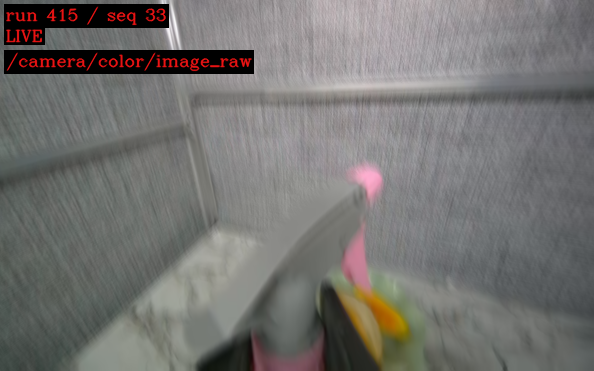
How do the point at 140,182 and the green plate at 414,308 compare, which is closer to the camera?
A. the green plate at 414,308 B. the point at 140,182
A
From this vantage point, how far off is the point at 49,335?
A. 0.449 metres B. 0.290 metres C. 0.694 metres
A
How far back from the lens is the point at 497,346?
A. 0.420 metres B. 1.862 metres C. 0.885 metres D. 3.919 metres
A
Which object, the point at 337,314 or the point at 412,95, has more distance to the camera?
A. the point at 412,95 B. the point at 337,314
A
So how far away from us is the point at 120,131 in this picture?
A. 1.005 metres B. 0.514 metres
B
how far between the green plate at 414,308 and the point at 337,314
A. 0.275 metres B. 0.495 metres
B
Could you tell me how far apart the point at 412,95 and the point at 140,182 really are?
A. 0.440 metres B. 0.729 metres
B
